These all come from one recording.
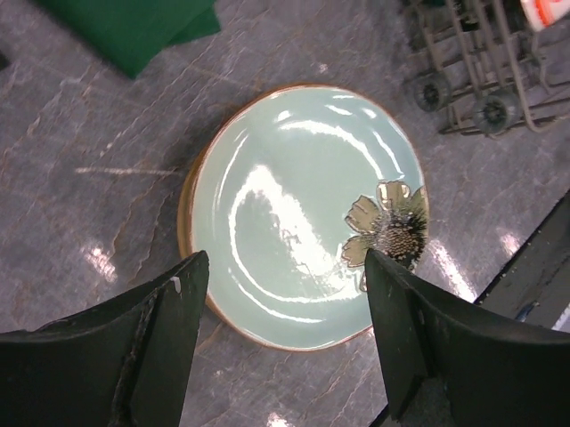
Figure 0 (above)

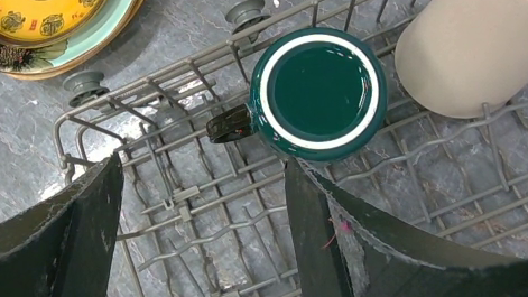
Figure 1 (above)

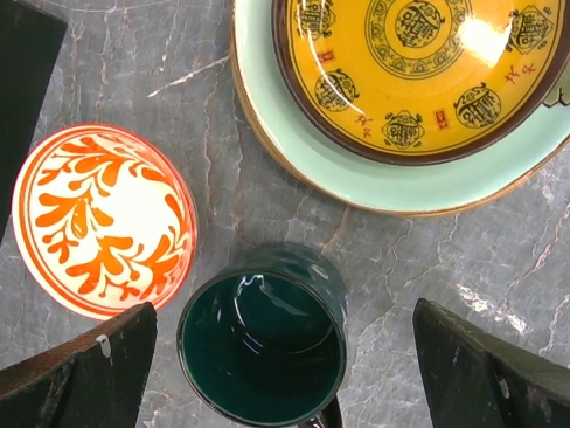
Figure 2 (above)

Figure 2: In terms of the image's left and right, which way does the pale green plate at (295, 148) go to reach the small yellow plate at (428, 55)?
right
